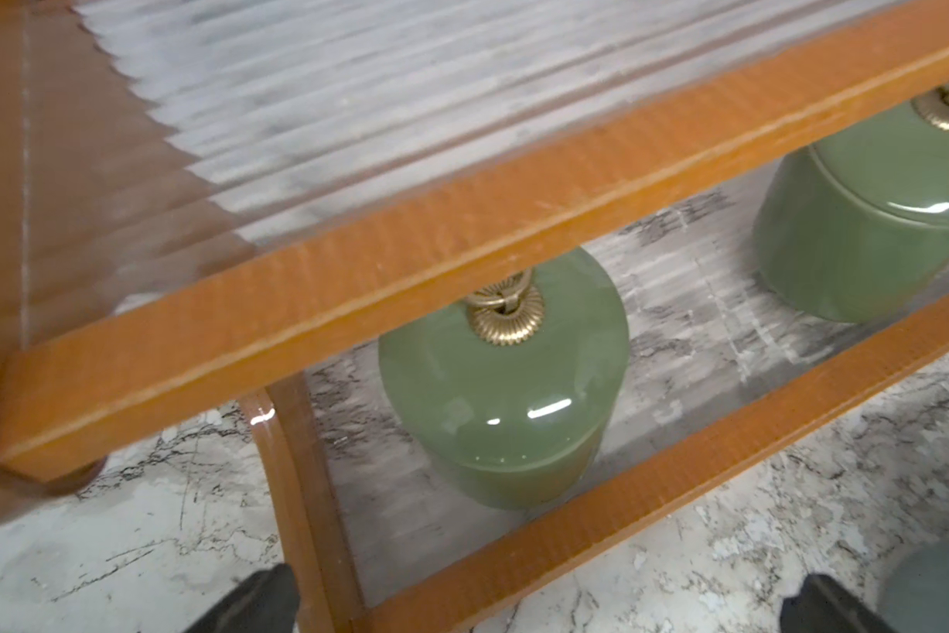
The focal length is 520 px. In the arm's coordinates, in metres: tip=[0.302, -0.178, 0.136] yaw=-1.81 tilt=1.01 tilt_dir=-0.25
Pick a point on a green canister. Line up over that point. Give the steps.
Green canister: at (889, 193)
Spot straight below the gripper: (529, 612)
Offset right in the picture: about 0.121 m
Offset up in the picture: about 0.114 m
Picture right, in the arm's axes = (cos(yaw), sin(yaw)) = (cos(-1.81), sin(-1.81)) = (-0.237, -0.972)
Picture up, in the arm's axes = (-sin(yaw), cos(yaw)) = (0.972, -0.237)
Move = offset right * picture right + offset up * picture up = 0.121 * (-0.237, -0.972) + 0.114 * (0.972, -0.237) = (0.082, -0.145) m
Target = tip + move = (0.302, -0.178) + (0.082, -0.145) = (0.384, -0.323) m
Distance to move = sqrt(0.082^2 + (-0.145)^2) = 0.167 m
Lined up before moving (within 0.02 m)? 0.167 >= 0.02, so no
